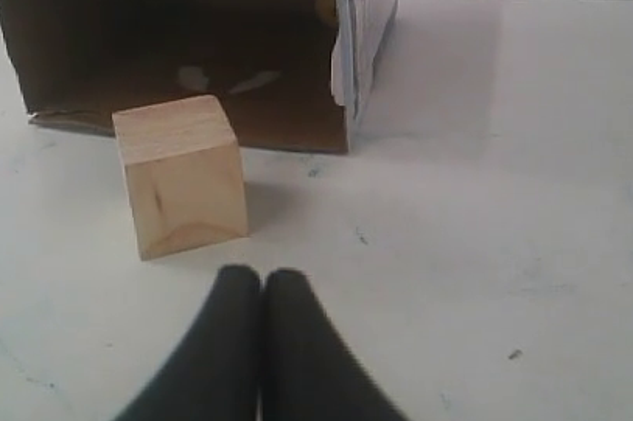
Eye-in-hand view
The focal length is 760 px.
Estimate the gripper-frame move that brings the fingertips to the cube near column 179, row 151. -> Left 3.9 centimeters, then down 7.7 centimeters, then forward 25.7 centimeters
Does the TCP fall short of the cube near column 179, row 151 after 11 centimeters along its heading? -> Yes
